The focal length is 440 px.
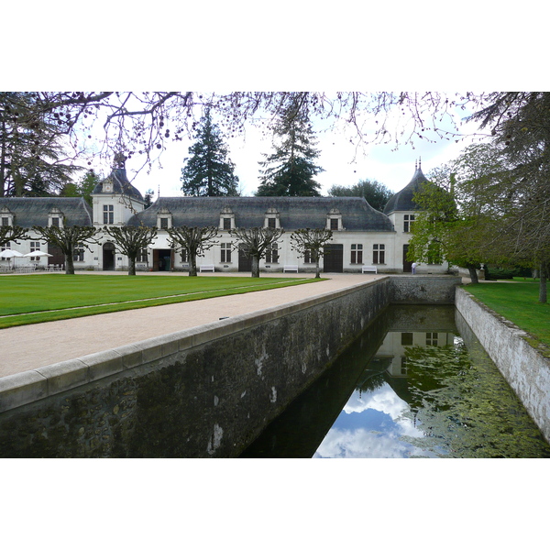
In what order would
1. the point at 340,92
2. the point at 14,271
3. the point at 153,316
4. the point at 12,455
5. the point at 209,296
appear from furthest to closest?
the point at 14,271 → the point at 209,296 → the point at 153,316 → the point at 340,92 → the point at 12,455

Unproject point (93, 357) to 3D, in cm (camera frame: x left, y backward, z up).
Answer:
(174, -420, -79)

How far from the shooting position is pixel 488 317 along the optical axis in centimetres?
1276

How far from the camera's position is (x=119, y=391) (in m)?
4.47

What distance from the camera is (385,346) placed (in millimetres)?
15945

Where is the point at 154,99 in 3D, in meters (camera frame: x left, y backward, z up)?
(1.67, -6.11, 2.43)

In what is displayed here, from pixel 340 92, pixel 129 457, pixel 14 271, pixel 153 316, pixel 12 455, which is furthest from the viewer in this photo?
pixel 14 271

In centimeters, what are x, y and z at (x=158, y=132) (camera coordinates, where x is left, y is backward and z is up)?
(159, -600, 194)

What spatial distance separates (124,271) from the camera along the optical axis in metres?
35.5

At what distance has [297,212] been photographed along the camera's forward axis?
3797 centimetres

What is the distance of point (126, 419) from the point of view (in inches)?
180

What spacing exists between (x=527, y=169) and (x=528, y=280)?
990 inches

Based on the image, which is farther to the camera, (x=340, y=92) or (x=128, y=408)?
(x=340, y=92)

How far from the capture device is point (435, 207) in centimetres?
2761

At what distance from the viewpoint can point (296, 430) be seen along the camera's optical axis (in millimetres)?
8125

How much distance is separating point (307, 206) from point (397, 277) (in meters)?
12.2

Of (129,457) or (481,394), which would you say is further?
(481,394)

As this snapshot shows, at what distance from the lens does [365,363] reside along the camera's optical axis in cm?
1366

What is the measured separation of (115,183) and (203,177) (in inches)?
1831

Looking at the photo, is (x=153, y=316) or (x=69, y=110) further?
(x=153, y=316)

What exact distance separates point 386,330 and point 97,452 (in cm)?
1623

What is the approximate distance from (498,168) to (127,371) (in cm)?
1340

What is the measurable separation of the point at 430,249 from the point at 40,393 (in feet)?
88.2
